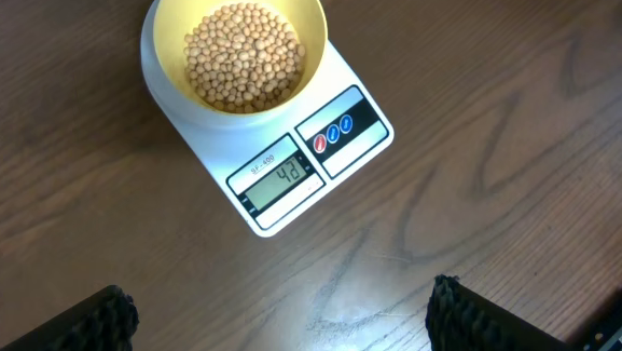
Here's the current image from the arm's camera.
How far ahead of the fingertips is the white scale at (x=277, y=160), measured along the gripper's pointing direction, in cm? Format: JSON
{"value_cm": 20.2}
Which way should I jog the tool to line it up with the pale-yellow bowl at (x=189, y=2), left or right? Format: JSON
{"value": "left"}
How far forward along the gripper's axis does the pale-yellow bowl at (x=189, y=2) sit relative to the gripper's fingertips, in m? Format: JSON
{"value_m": 0.220}
